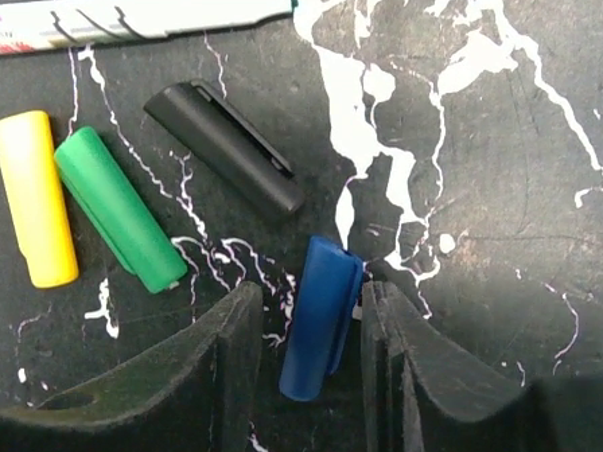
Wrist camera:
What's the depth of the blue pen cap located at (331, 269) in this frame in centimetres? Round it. 14 cm
